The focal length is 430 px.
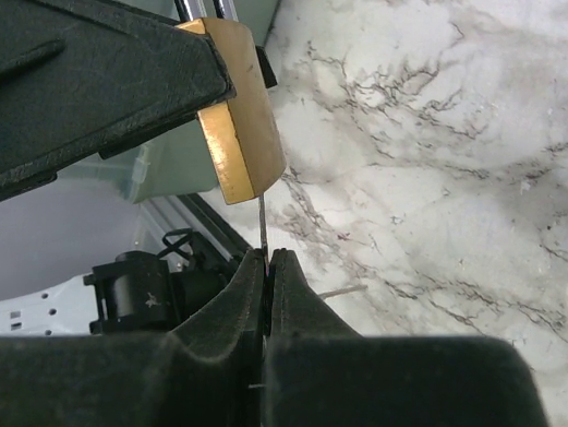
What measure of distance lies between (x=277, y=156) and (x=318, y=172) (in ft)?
0.913

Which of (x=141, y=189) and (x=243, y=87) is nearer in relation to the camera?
(x=243, y=87)

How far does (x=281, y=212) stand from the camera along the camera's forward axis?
1.423ft

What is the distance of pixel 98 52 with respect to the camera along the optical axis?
0.095m

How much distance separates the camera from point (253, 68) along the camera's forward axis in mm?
112

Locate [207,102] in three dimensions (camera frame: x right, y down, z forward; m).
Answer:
(-0.017, -0.025, 0.097)

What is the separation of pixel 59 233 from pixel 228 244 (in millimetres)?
326

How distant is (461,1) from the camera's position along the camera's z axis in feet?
0.919

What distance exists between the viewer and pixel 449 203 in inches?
11.41

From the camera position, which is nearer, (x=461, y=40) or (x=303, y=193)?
(x=461, y=40)

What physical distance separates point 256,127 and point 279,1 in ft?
1.243

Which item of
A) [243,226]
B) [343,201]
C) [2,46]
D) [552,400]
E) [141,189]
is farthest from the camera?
[243,226]

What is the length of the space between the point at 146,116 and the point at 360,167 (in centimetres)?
27.1

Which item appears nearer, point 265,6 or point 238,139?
point 238,139

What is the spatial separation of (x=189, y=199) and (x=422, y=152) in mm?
366

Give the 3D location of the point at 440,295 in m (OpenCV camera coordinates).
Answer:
(0.109, 0.057, 0.295)

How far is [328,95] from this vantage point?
380mm

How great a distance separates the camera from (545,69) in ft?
0.789

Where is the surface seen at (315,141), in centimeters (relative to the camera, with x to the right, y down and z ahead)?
(2.9, -6.7, 39.3)

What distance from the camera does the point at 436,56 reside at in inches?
11.62

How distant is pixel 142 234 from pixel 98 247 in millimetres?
76

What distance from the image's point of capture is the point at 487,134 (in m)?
0.268

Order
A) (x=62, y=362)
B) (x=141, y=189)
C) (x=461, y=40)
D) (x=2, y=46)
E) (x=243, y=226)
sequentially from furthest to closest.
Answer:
(x=243, y=226)
(x=141, y=189)
(x=461, y=40)
(x=2, y=46)
(x=62, y=362)
